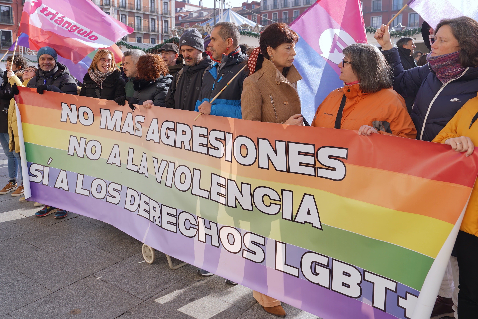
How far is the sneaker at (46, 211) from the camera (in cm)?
451.6
